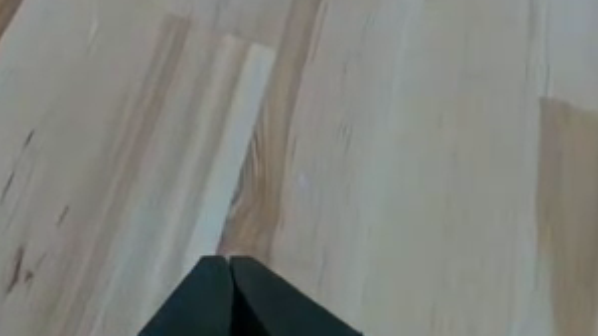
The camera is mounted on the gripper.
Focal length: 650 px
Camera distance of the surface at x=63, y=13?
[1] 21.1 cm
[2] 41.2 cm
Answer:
1
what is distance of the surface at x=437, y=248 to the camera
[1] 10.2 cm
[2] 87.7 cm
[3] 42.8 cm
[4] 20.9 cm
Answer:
4
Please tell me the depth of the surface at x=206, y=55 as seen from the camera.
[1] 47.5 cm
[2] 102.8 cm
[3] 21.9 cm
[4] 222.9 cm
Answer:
3
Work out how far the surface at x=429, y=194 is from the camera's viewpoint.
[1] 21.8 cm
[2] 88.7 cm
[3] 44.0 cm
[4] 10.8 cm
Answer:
1
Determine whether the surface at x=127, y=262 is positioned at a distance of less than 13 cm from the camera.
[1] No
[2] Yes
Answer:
1
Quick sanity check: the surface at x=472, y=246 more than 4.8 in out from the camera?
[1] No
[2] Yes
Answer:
2
